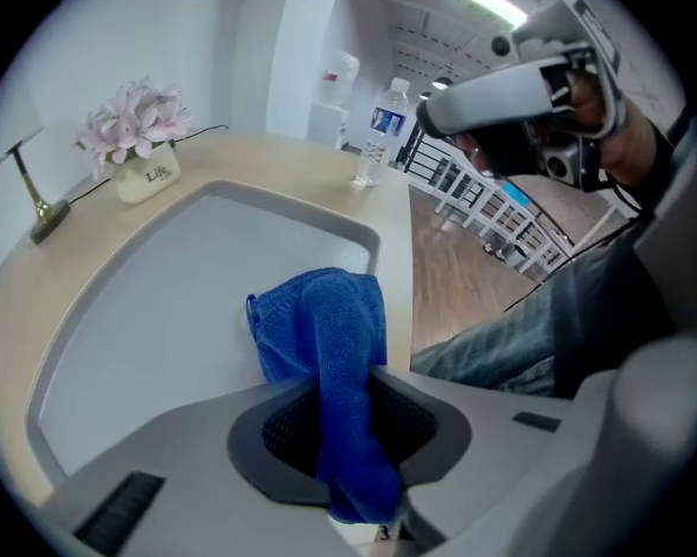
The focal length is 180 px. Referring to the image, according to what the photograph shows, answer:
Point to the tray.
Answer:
(164,290)

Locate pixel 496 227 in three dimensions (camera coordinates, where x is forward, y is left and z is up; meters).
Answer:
(2.670, -2.722, 0.946)

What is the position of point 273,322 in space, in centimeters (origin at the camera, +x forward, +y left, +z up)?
(11.5, 5.2, -3.1)

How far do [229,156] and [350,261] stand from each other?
0.418 m

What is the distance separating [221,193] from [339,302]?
24.0 cm

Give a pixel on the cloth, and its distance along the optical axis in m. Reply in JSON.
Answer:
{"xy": [325, 335], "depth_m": 0.101}

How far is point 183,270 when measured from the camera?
0.425 ft

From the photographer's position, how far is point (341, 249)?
201mm

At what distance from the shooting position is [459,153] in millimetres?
2488

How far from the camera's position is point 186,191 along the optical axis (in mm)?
217

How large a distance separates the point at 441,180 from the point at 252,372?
3464mm

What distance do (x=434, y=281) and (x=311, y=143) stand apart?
138.0 cm

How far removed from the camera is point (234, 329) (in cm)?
11.9

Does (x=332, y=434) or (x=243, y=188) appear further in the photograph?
(x=243, y=188)

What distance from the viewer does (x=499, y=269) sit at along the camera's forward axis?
2.027 metres

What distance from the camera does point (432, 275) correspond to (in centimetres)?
149.9

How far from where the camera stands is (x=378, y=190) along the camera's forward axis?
37.7 centimetres

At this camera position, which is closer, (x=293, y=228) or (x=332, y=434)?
(x=332, y=434)

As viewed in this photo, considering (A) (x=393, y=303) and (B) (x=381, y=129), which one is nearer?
(A) (x=393, y=303)
